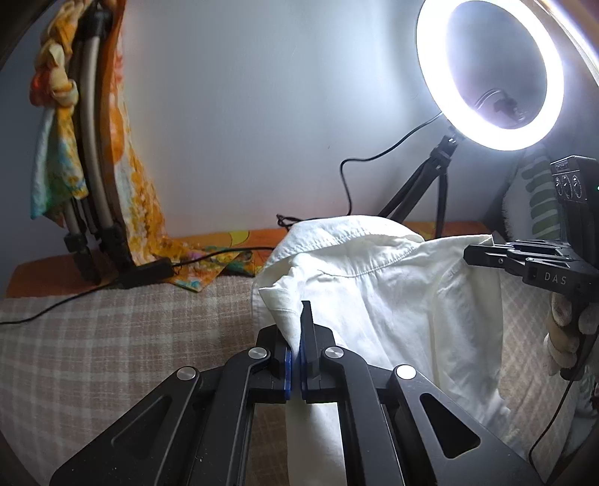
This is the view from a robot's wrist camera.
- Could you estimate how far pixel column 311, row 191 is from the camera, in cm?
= 31.8
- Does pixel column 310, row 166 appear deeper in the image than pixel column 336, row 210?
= No
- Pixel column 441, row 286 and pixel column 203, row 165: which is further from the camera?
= pixel column 203, row 165
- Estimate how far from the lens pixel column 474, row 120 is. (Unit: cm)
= 20.1
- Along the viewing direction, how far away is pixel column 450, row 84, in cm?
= 17.7
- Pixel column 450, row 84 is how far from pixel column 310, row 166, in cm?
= 22.2
